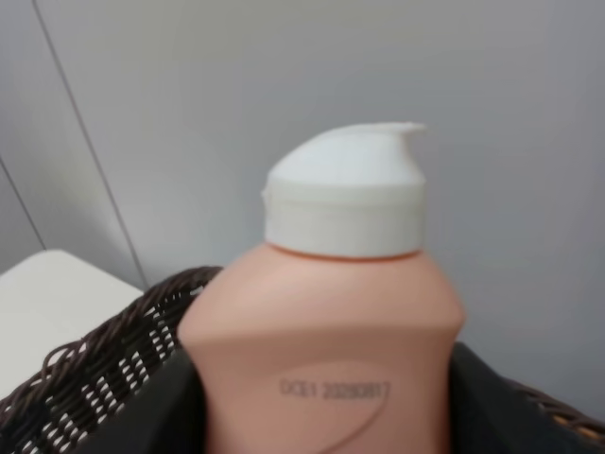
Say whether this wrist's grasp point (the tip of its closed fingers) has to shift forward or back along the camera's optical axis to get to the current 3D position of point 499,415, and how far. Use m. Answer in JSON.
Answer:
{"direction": "back", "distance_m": 0.028}

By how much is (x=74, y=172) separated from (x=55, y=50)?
13.7cm

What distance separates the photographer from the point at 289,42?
13.78 inches

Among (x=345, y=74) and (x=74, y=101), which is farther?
(x=74, y=101)

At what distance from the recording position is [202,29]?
38.3 centimetres

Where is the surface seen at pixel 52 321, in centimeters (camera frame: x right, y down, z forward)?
(-22.7, 8.2, 52.6)

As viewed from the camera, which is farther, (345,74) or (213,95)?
(213,95)

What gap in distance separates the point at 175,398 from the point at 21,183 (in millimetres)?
651

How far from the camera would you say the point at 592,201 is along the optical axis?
30.7 cm

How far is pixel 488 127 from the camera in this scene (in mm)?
314

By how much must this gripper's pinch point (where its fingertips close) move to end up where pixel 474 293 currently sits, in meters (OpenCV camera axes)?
(0.114, 0.012, 0.271)

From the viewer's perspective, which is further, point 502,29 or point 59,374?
point 59,374

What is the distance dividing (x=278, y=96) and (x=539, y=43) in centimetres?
16.7

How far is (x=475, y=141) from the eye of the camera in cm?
32.3

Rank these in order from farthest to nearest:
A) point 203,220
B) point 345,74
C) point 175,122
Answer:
1. point 203,220
2. point 175,122
3. point 345,74

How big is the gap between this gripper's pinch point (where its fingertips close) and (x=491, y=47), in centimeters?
22.6

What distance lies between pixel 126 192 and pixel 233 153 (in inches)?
6.54

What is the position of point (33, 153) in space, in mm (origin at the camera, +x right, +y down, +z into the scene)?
(-284, -82, 612)

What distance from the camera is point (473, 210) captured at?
35.1 cm

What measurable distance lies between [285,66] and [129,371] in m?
0.249

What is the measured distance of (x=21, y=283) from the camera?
578 mm

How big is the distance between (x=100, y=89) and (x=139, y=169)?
0.249 ft

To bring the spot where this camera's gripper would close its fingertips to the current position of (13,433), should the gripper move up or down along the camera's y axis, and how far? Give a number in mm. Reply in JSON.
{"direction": "down", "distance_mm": 101}

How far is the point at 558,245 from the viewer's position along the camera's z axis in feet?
1.097

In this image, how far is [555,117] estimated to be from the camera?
290 millimetres

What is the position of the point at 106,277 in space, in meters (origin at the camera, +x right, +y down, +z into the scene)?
(-0.196, 0.047, 0.578)

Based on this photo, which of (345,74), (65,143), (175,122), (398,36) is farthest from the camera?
(65,143)
